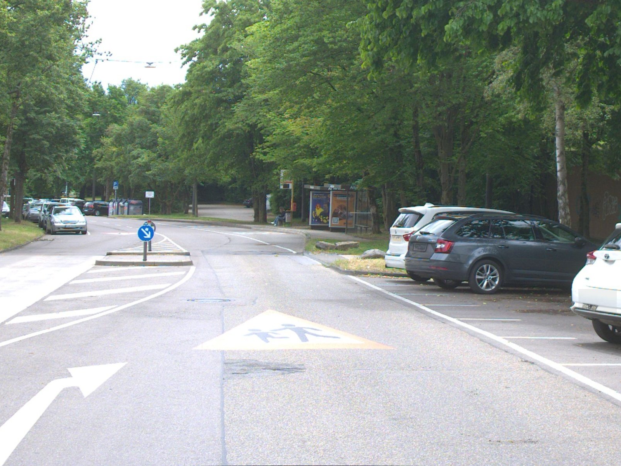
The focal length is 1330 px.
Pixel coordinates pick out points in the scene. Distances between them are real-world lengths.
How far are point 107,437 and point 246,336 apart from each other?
676 cm

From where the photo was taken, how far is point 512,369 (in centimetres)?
1268

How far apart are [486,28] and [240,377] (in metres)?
14.8

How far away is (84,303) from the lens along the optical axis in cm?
2039

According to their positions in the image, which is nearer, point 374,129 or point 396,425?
point 396,425

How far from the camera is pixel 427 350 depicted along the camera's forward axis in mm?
14349

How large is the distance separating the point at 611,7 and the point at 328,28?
2095 cm

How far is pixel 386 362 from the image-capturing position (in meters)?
13.2

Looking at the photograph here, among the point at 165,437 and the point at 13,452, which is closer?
the point at 13,452

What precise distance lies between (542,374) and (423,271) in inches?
469

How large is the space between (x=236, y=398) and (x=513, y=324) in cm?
797

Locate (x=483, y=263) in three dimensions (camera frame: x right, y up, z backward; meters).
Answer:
(3.11, -0.54, -24.01)

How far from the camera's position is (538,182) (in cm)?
6073

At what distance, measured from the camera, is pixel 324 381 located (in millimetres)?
11618

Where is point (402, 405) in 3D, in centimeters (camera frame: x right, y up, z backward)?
(72, -134, -1042)

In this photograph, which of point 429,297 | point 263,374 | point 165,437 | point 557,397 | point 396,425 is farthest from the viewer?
point 429,297

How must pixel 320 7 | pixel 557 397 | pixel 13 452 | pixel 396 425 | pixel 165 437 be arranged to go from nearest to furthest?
pixel 13 452
pixel 165 437
pixel 396 425
pixel 557 397
pixel 320 7

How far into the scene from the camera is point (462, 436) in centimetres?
909

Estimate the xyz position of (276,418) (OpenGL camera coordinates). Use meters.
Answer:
(-0.24, -1.33, -9.67)

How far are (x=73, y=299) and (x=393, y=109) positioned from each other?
29.2 meters

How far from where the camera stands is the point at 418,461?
26.6ft

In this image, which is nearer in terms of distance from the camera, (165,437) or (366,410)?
(165,437)

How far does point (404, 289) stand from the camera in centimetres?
2477
